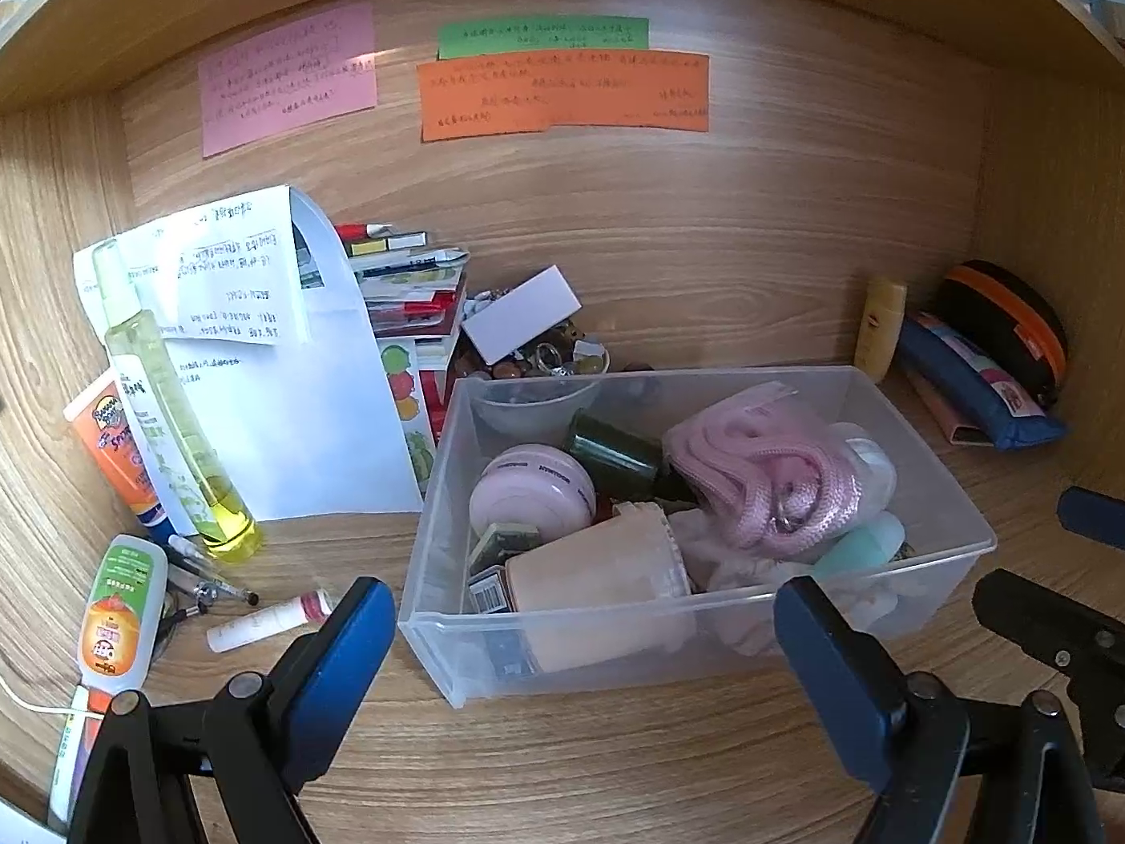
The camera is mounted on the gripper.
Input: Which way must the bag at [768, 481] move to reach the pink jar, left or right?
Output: left
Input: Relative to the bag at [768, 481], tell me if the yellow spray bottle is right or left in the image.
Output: left
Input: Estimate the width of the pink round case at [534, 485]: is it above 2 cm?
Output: yes
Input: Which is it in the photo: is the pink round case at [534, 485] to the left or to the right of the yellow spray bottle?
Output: right
